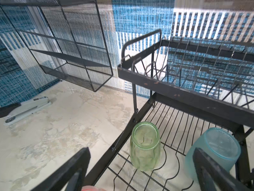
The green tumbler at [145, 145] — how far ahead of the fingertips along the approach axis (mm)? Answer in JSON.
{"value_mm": 96}
